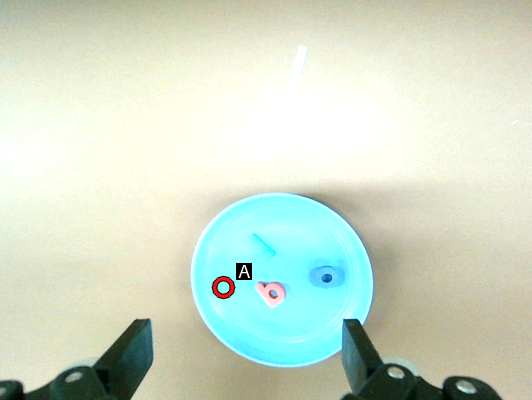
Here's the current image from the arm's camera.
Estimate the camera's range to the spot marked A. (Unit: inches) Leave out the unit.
14.7

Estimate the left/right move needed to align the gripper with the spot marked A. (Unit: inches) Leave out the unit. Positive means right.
-1.6

